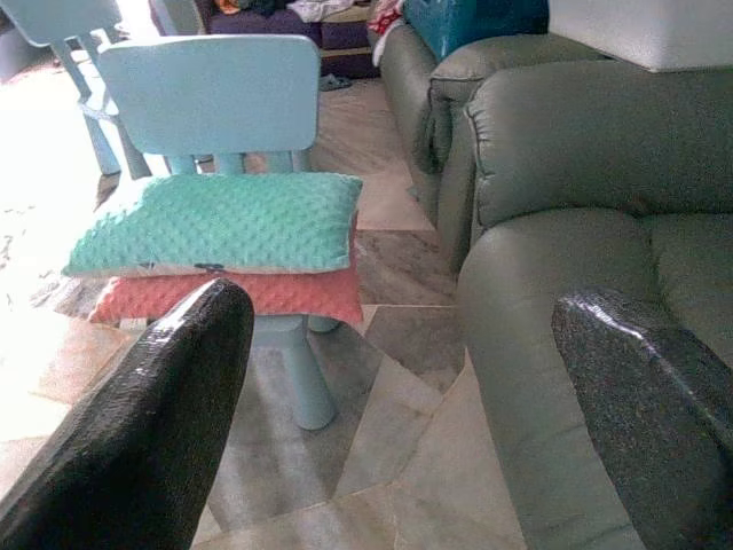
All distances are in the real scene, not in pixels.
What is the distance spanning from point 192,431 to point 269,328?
2.423 feet

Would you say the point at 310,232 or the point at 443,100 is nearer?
the point at 310,232

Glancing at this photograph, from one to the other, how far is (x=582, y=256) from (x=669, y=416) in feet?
2.026

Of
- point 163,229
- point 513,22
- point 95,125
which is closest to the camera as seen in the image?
point 163,229

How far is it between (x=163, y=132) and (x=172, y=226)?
234 millimetres

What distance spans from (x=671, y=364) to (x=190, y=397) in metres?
0.072

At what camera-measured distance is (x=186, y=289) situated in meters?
0.774

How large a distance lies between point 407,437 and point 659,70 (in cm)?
79.6

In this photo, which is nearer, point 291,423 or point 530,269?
point 530,269

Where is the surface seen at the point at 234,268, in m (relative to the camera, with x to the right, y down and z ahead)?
(-0.205, -0.004, 0.733)

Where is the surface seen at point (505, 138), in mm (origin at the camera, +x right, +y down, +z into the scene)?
(209, -198, 691)

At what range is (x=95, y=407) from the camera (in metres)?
0.061

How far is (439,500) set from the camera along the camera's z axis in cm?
86.9

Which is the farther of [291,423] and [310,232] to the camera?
[291,423]

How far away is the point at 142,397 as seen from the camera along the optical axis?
63 mm

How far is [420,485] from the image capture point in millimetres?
891

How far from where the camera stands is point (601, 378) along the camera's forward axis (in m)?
0.085

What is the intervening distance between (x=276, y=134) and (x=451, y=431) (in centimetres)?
68.3

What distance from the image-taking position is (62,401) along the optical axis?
108.2cm

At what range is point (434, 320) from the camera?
3.903 ft

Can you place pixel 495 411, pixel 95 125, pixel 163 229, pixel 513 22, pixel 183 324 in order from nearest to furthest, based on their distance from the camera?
1. pixel 183 324
2. pixel 495 411
3. pixel 163 229
4. pixel 513 22
5. pixel 95 125

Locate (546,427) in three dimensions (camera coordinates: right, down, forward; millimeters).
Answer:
(201, 173, 514)

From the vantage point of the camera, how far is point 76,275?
757 millimetres
